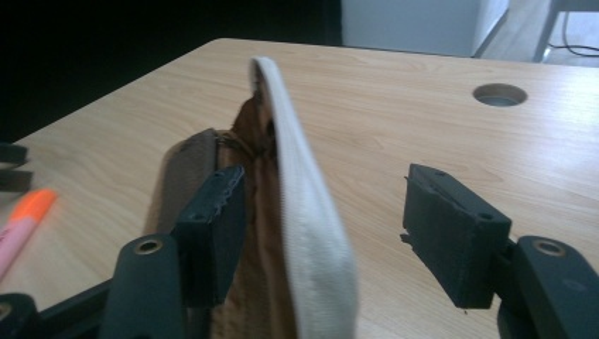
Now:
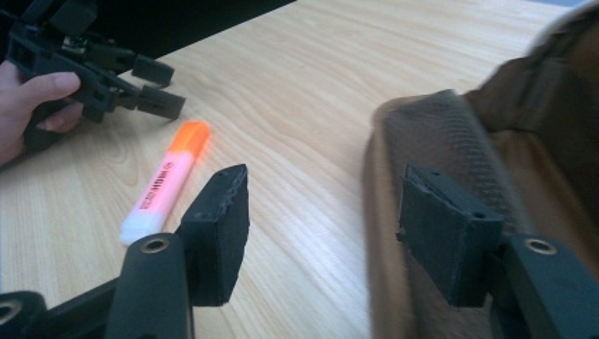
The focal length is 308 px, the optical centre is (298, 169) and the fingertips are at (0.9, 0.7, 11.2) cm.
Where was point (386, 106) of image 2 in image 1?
[174, 148]
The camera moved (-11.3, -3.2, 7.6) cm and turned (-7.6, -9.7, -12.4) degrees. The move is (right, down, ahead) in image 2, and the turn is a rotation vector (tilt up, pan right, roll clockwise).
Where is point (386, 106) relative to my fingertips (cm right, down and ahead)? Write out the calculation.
In image 1: (174, 148)
Lens distortion: small
Without the rotation = (174, 148) rotated by (7.6, 9.7, 12.4) degrees = (240, 89)
Disparity in x = 240 − 386 = -146 px
Pixels from centre = 240 − 298 = -58 px
Depth = (focal length × move right − pixels from centre × move ahead) ÷ disparity = (308 × (-11.3) − (-58) × 7.6) ÷ (-146) = (-3480.4 − (-440.8)) ÷ (-146) = -3039.6 ÷ (-146) = 20.8 cm
Right of the camera = (x − centre x) × depth ÷ focal length = (386 − 298) × 20.8 ÷ 308 = 5.9 cm
Down from the camera = (y − centre y) × depth ÷ focal length = (106 − 169) × 20.8 ÷ 308 = -4.3 cm
From the fingertips = (right, down, depth) − fingertips = (5.9, -4.3, 20.8) − (0.9, 0.7, 11.2) = (5.0, -5.0, 9.6) cm
Between the fingers? no
